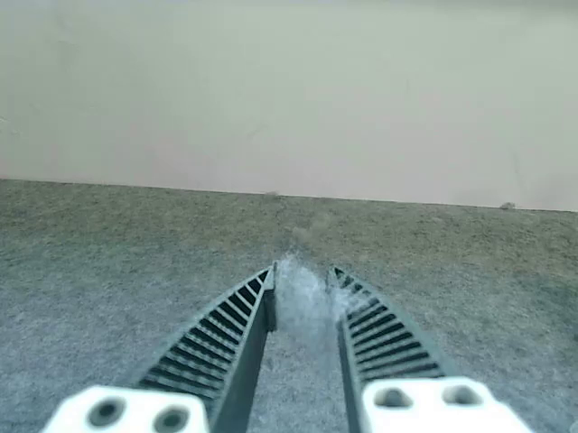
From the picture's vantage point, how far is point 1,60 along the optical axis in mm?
404

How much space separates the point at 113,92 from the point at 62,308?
0.22 m

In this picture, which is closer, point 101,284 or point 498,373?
point 498,373

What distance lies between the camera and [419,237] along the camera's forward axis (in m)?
0.43

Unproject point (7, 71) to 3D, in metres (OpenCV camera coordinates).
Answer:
(-0.282, -0.142, 0.409)

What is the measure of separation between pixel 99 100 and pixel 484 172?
0.41 metres

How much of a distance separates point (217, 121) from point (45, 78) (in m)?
0.17

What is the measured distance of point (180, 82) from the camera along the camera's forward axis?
1.345ft

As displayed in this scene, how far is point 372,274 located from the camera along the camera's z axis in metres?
0.37

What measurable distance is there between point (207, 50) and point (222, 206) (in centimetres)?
17.2

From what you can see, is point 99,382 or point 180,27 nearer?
point 99,382

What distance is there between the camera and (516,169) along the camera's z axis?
1.443 feet

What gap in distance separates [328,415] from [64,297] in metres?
0.23

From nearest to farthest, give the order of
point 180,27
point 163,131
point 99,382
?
point 99,382
point 180,27
point 163,131

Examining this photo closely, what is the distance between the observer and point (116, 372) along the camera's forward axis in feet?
0.87

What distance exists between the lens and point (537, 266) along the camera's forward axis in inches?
15.37

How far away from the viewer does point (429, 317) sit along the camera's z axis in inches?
12.70

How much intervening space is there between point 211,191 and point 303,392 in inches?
12.24

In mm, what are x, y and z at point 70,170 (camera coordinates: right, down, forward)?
(-244, -48, 461)

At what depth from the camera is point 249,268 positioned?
1.223 ft

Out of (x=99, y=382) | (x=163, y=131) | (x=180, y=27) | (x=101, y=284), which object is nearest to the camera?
(x=99, y=382)

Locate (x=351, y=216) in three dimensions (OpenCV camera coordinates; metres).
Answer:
(0.073, 0.003, 0.468)

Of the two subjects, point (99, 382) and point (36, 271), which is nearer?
point (99, 382)
